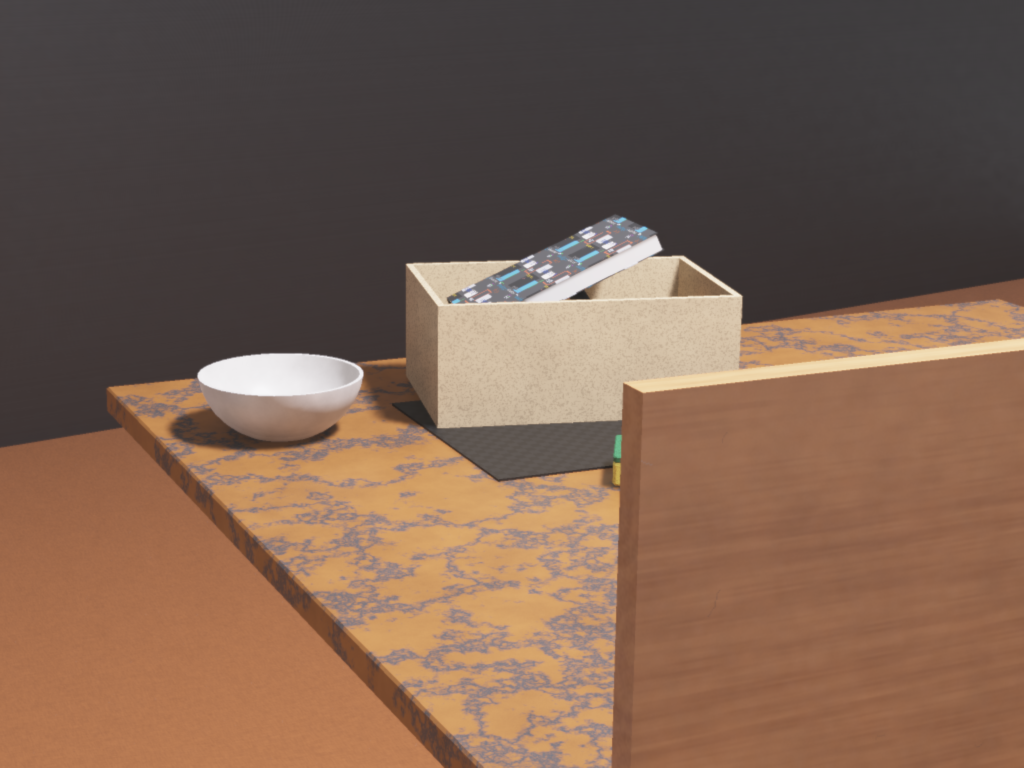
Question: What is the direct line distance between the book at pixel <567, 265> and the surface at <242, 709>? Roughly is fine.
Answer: 1.6m

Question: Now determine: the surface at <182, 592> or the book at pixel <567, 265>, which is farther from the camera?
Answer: the surface at <182, 592>

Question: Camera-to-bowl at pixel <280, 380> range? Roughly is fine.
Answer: 1.9m

